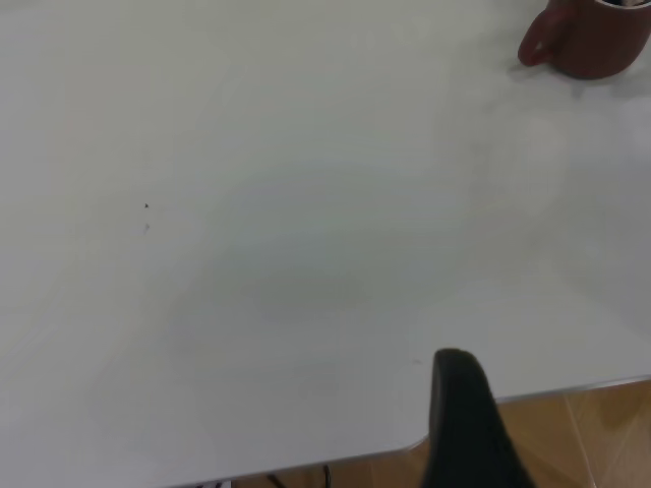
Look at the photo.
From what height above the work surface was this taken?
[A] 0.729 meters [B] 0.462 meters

[B]

